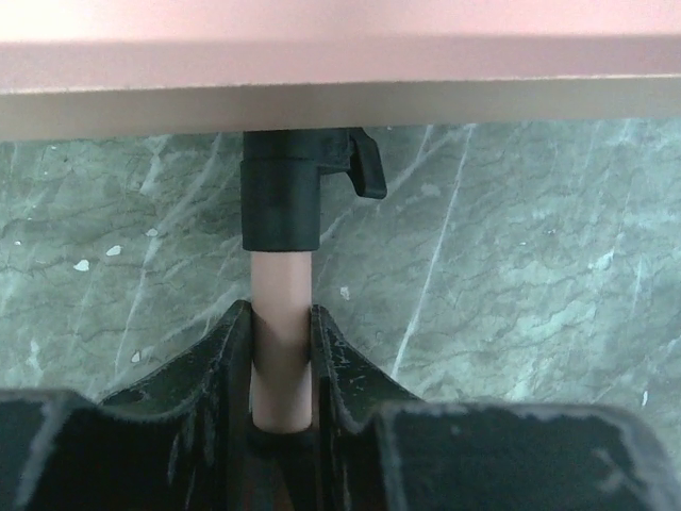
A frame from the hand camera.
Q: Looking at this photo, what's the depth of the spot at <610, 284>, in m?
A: 0.237 m
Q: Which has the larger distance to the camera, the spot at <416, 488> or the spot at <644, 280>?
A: the spot at <644, 280>
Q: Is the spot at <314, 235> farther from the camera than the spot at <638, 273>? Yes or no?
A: no
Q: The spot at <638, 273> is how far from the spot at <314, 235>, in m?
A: 0.191 m
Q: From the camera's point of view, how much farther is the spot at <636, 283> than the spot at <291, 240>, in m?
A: 0.110 m
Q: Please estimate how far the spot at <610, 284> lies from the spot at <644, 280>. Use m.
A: 0.024 m
